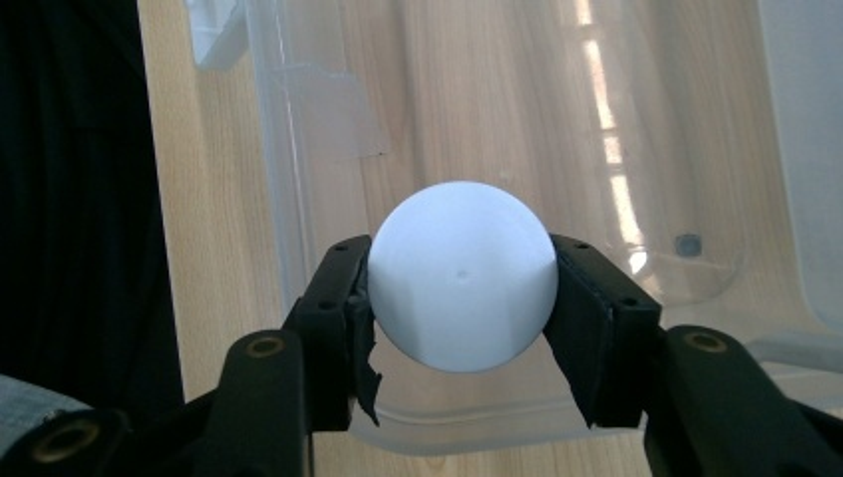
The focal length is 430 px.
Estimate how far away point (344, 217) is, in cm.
20.7
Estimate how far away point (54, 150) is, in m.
0.23
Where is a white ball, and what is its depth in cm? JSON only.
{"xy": [464, 279], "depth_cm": 8.1}
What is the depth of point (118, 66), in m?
0.27
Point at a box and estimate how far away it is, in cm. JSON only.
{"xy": [645, 112], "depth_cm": 20.3}
